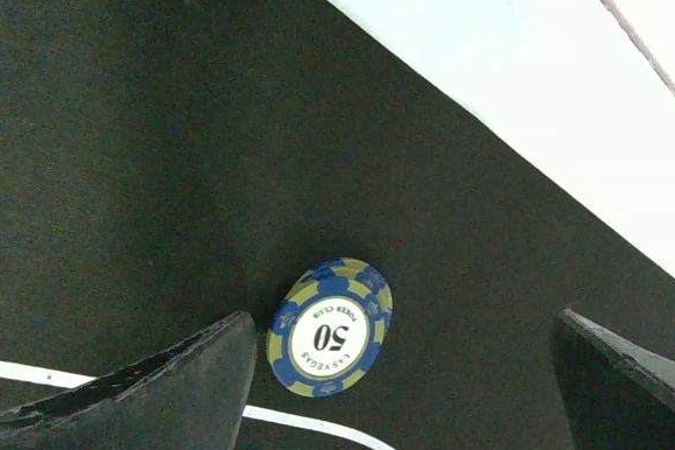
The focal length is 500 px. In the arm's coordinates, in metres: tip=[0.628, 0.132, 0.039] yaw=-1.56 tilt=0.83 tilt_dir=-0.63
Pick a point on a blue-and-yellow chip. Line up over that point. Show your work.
Blue-and-yellow chip: at (330, 329)
Where the gripper would land: (365, 300)
Gap right in the picture ≈ -0.013 m
Gap up in the picture ≈ -0.007 m
Picture right, in the arm's axes = (cos(yaw), sin(yaw)) = (cos(-1.56), sin(-1.56)) = (0.011, -1.000)
Picture up, in the arm's axes = (-sin(yaw), cos(yaw)) = (1.000, 0.011)
Move = gap right · picture right + gap up · picture up = -0.013 · (0.011, -1.000) + (-0.007) · (1.000, 0.011) = (-0.007, 0.013) m
New position = tip + move = (0.628, 0.132) + (-0.007, 0.013) = (0.621, 0.145) m
Distance to move = √((-0.007)² + 0.013²) = 0.015 m
Lined up already (within 0.02 m)? 0.015 < 0.02, so yes
